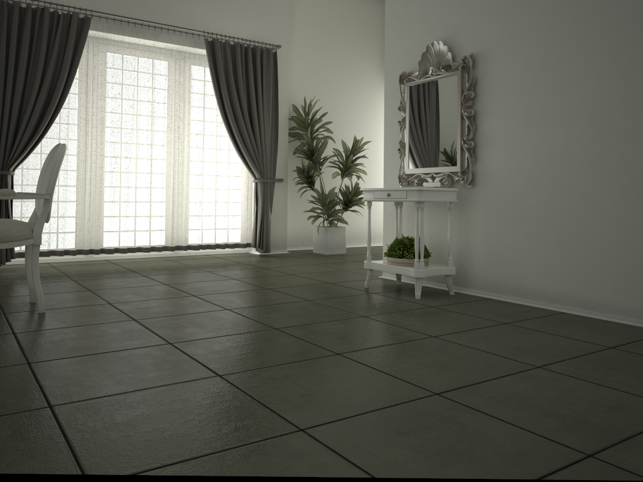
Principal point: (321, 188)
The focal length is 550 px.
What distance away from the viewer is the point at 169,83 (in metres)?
6.38

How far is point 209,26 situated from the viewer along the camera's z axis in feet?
22.0

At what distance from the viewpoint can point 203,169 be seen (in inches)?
262

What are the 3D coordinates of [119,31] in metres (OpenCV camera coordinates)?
(-2.22, -1.73, 6.10)

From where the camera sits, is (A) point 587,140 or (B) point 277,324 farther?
(A) point 587,140

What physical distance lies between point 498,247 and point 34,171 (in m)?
4.54

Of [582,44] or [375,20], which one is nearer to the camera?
[582,44]

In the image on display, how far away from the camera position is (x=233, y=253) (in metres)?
7.10

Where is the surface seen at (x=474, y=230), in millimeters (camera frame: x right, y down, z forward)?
(1163, 320, 4218)

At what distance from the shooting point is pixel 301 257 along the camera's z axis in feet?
22.1

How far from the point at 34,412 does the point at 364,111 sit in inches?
279

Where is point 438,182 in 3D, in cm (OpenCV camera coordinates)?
(94, -5, 446)

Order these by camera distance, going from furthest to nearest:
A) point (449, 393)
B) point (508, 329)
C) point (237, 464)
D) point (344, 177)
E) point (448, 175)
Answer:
point (344, 177), point (448, 175), point (508, 329), point (449, 393), point (237, 464)

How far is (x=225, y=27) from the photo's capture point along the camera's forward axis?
6.84 meters

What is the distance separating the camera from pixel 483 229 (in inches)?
163

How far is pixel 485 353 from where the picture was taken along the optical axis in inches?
102

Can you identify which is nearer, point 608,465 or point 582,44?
point 608,465

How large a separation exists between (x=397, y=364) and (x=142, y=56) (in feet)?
16.5

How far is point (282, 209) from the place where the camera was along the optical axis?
7270mm

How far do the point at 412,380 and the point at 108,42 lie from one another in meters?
5.24

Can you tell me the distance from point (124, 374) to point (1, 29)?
4445 mm

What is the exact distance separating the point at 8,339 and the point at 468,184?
315 centimetres

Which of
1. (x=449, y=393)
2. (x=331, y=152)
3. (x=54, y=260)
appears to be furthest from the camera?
(x=331, y=152)
